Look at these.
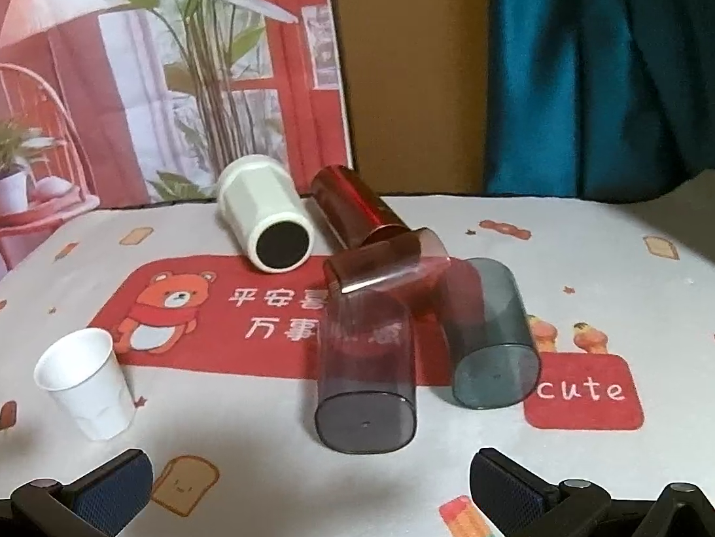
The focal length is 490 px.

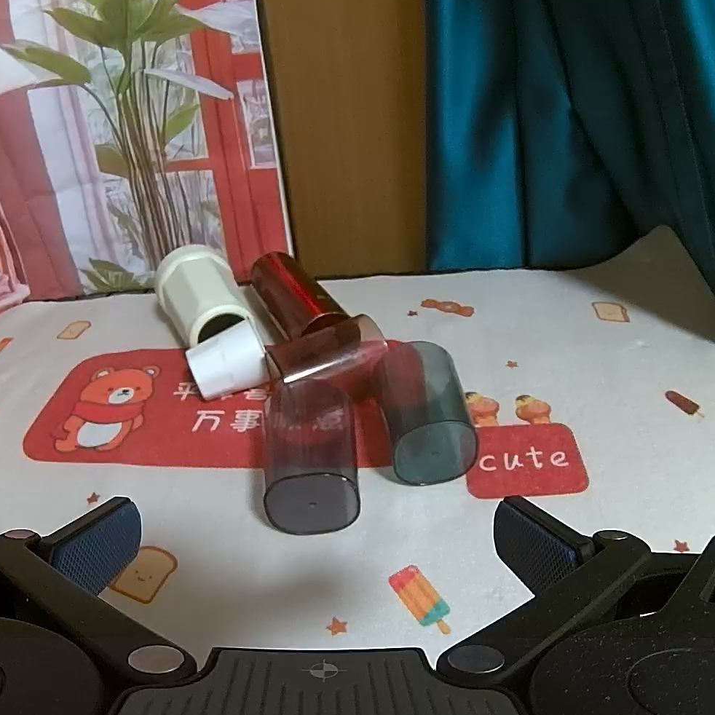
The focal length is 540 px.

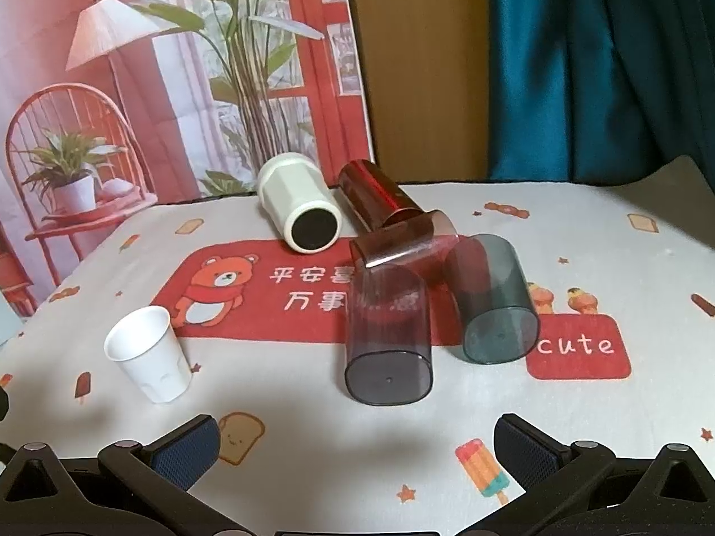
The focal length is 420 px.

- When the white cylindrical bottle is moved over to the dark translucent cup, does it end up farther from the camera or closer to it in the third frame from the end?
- Closer.
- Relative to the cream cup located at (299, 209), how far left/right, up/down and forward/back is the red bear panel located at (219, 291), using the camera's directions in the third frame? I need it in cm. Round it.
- 9 cm to the left, 9 cm down, 2 cm forward.
